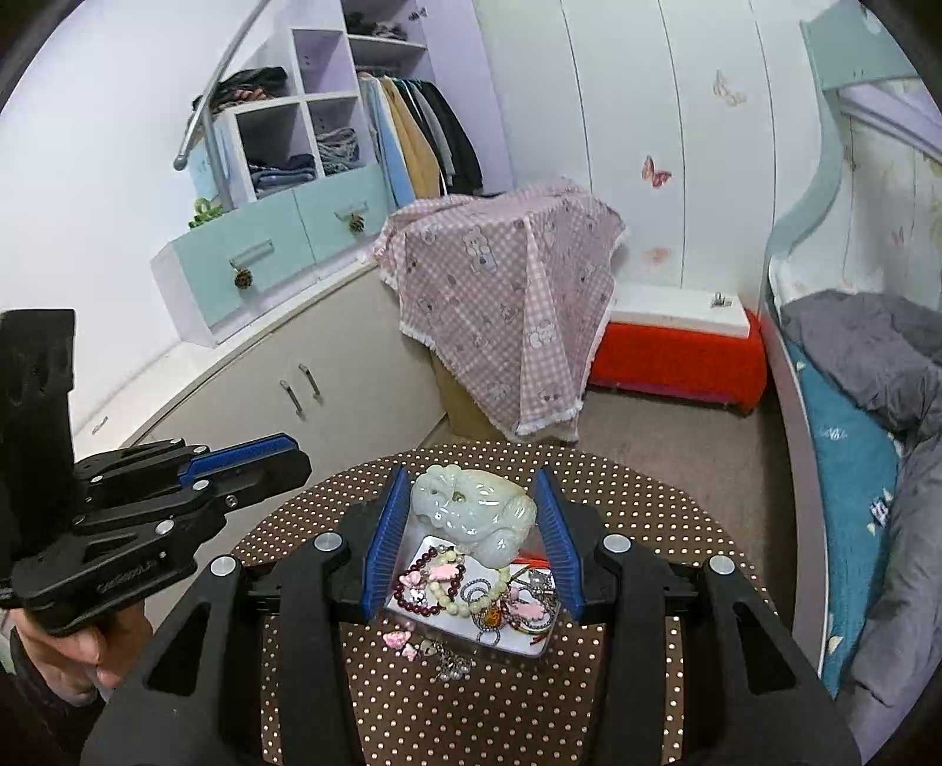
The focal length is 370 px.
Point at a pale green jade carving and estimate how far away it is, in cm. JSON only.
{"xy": [471, 510], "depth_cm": 11.1}
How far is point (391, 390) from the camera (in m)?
1.18
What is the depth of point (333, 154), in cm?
95.5
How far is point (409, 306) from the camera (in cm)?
112.0
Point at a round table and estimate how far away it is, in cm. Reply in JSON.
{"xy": [648, 513], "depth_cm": 28.6}
